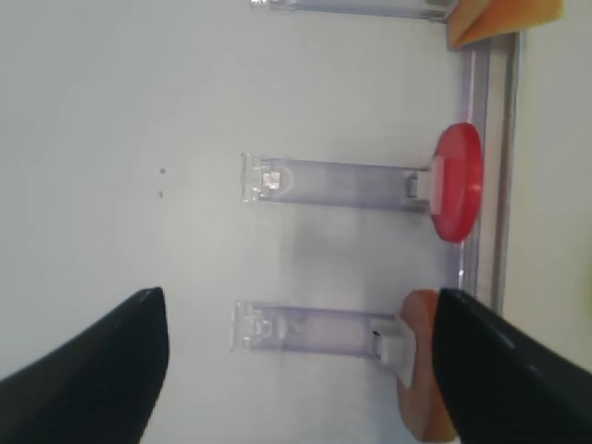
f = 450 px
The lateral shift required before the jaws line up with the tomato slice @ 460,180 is eleven centimetres to the right.
